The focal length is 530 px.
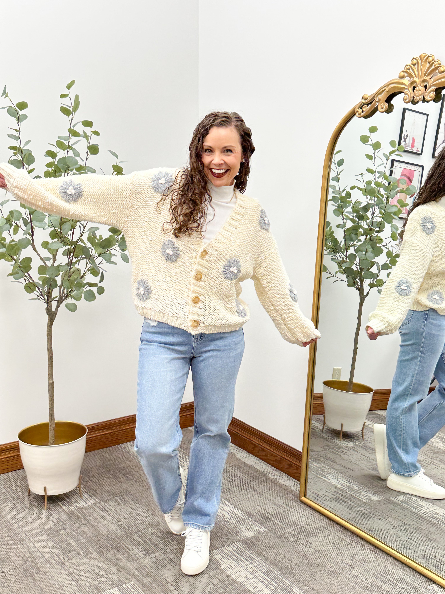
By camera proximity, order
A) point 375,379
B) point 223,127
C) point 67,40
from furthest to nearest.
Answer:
point 67,40 → point 375,379 → point 223,127

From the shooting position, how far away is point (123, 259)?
2.13m

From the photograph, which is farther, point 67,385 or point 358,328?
point 67,385

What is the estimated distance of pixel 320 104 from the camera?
2.10 meters

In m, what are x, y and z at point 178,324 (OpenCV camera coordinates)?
(-0.13, 0.08, 1.60)

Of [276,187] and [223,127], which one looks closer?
[223,127]

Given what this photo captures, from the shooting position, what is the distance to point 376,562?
1.76 meters

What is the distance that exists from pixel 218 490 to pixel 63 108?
1.47 metres

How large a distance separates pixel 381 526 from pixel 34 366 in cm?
156

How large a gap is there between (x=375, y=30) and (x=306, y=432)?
1516 mm

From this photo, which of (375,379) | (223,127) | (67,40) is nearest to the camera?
(223,127)

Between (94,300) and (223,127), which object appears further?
(94,300)

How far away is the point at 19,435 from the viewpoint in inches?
84.0

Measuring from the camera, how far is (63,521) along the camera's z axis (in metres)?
1.96

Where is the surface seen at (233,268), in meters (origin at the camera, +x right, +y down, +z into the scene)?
(0.03, -0.09, 1.62)

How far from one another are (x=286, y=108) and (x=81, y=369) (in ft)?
4.91

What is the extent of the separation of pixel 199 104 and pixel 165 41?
33 cm

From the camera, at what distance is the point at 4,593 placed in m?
1.56

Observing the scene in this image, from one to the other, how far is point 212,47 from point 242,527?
7.14 ft

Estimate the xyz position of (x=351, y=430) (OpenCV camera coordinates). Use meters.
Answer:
(0.48, 0.49, 1.95)

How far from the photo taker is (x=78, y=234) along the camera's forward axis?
7.79 feet

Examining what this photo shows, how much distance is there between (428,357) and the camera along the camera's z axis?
1.74 m

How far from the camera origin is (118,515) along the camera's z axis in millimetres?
1994
